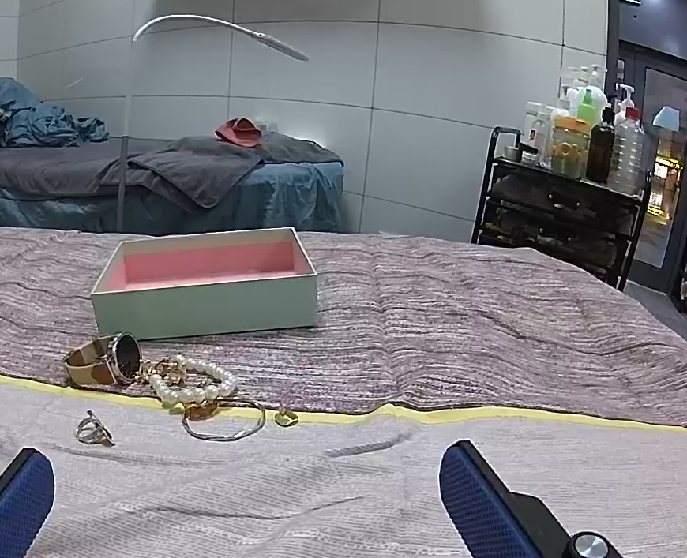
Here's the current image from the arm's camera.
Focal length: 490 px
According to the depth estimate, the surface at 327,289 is 50 centimeters from the camera.
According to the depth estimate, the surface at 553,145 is 90 centimeters from the camera.
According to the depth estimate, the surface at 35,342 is 38 centimeters from the camera.
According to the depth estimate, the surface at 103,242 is 64 centimeters from the camera.
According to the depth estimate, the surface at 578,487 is 24 centimeters from the camera.
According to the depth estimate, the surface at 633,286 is 320 centimeters from the camera.
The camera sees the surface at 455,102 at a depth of 141 centimeters.
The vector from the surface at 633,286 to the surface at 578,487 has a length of 363 centimeters.
